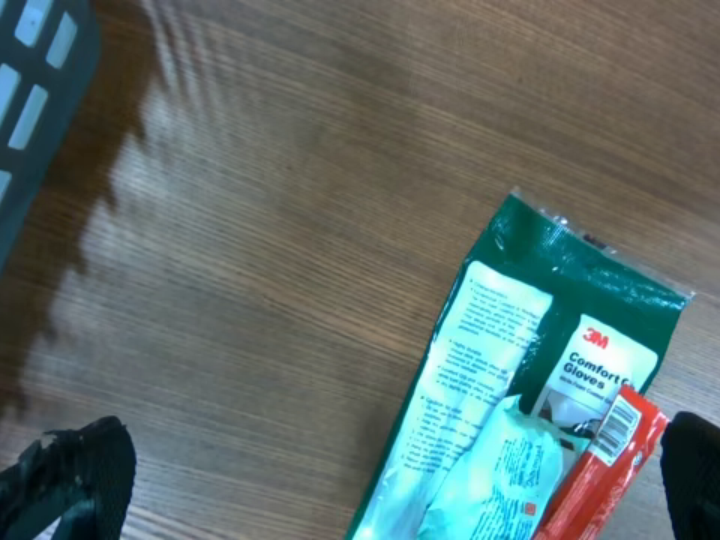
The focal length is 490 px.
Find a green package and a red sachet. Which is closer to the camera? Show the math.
Green package: pixel (552, 332), depth: about 27.2 cm
Red sachet: pixel (620, 450), depth: about 24.0 cm
Compare the depths: 24.0 < 27.2
Answer: red sachet
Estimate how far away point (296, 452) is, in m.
0.264
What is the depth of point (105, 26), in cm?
24.6
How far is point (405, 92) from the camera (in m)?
0.272
